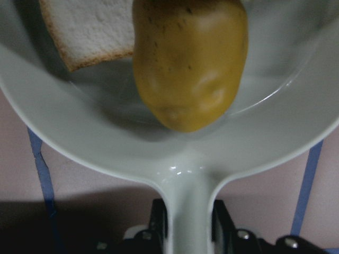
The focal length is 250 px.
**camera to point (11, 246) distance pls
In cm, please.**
24.7 cm.

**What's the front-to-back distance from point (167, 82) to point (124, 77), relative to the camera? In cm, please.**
5.3 cm.

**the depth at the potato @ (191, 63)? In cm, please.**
11.7 cm.

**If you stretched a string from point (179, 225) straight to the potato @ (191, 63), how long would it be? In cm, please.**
9.1 cm.

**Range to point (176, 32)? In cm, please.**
11.4 cm.

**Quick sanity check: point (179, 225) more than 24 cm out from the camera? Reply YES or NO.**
NO.

